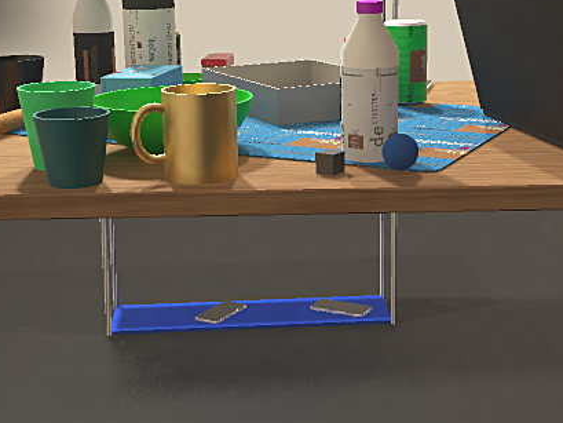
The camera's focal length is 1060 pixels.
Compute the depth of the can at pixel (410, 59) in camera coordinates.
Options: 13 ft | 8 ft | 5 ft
5 ft
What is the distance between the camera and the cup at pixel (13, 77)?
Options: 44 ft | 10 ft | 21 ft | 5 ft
5 ft
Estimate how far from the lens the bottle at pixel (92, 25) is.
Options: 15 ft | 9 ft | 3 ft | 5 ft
5 ft
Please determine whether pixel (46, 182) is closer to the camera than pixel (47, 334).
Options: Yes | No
Yes
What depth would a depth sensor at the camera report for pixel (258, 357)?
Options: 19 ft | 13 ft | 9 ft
9 ft
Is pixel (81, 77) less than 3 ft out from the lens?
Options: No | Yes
No
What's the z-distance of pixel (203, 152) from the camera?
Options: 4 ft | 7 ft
4 ft
